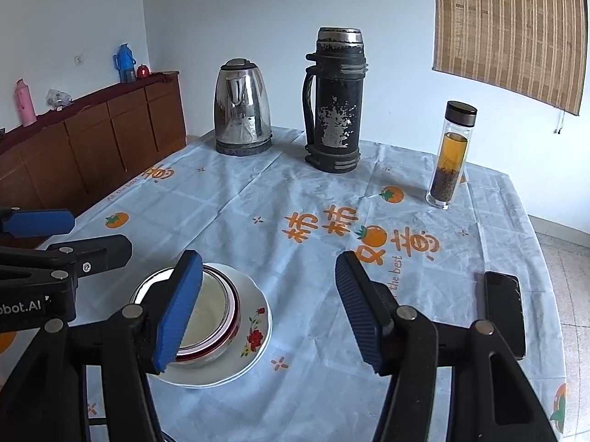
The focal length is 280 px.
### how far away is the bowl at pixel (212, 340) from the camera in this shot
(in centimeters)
23.0 cm.

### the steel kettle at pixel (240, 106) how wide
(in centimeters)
Around 14.6 cm across.

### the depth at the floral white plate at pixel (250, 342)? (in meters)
Its depth is about 0.279 m.

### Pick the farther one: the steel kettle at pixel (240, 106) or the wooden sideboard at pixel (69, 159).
I'd go with the wooden sideboard.

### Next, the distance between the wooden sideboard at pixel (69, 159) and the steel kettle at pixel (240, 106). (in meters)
It's about 1.701 m.

